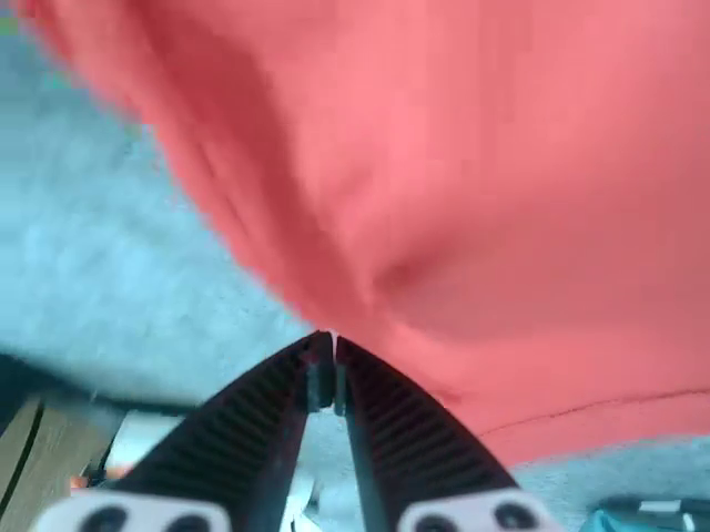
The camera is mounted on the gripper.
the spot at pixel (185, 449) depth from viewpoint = 9 cm
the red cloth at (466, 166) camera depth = 10 cm
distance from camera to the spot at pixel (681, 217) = 10 cm
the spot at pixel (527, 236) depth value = 12 cm
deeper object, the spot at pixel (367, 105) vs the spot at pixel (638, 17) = The spot at pixel (367, 105)
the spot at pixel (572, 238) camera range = 11 cm
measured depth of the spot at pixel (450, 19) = 8 cm
